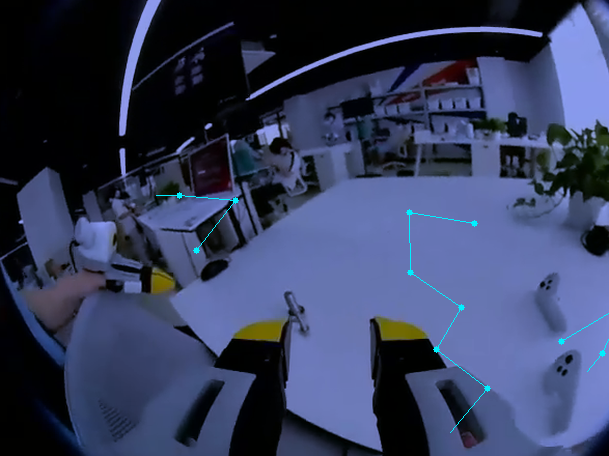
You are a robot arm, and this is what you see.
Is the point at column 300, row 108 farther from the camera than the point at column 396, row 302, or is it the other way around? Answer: The point at column 300, row 108.
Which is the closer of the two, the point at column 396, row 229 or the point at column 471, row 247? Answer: The point at column 471, row 247.
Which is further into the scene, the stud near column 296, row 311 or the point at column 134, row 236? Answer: The point at column 134, row 236.
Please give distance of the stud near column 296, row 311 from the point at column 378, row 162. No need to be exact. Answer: 462 centimetres.
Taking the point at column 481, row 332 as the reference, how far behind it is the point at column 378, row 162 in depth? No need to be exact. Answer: 419 centimetres.
